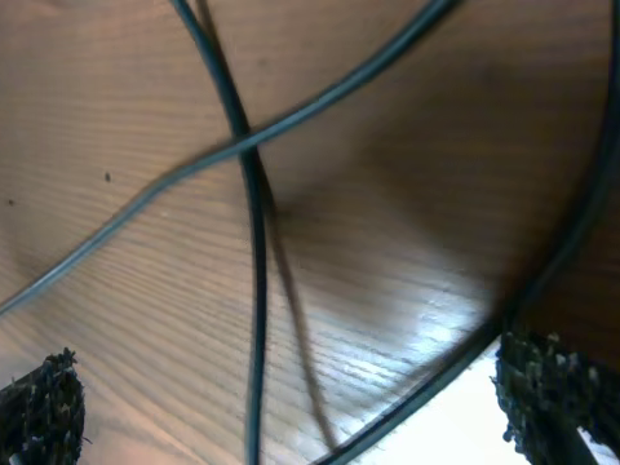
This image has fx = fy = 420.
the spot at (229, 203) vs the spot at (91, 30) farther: The spot at (91, 30).
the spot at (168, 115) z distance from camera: 0.150 m.
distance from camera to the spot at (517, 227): 0.099 m.
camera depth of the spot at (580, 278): 0.094 m.
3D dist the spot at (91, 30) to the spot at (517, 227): 0.176 m.
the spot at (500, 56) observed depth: 0.097 m.
